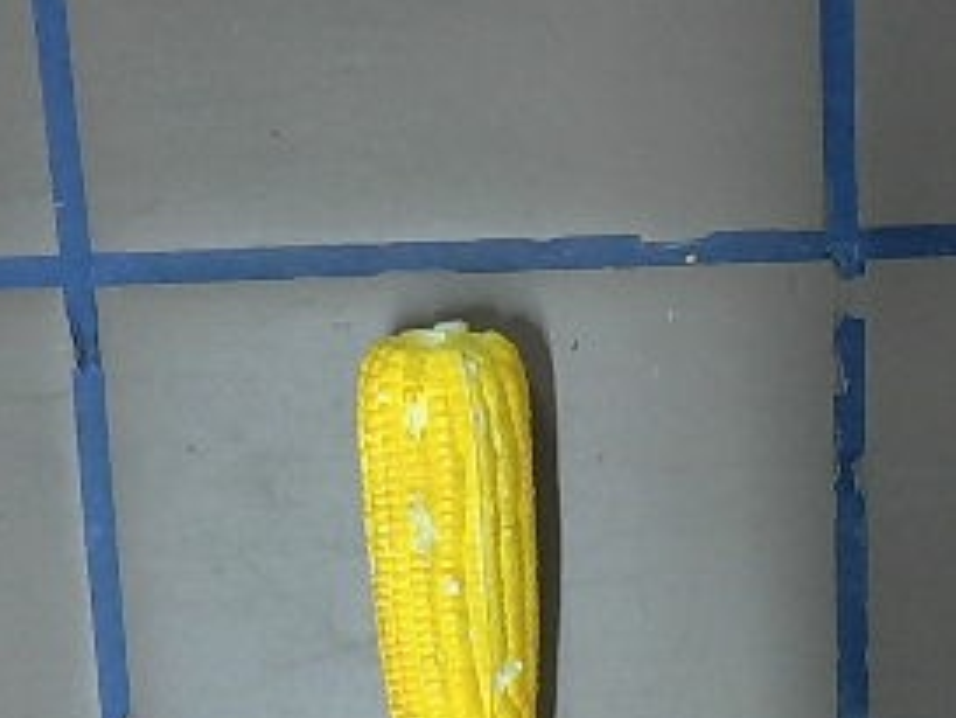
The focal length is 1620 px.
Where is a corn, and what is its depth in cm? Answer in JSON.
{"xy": [453, 611], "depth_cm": 47.3}
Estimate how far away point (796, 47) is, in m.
0.49
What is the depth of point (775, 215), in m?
0.50
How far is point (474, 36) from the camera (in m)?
0.49
